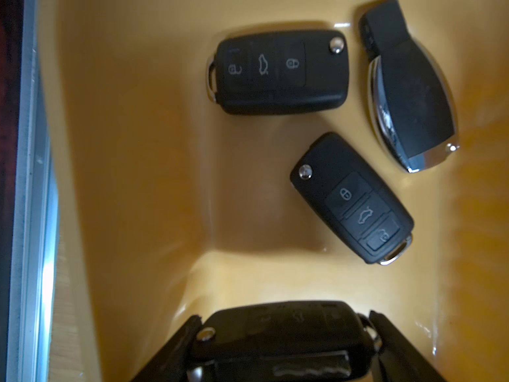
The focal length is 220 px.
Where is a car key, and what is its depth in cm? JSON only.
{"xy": [336, 181], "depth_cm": 10.7}
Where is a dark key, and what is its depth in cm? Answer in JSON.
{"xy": [292, 345], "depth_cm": 6.3}
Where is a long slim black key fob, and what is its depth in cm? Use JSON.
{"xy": [413, 121], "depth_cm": 10.8}
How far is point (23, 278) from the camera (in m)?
0.135
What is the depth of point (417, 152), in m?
0.110
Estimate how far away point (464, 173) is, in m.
0.118
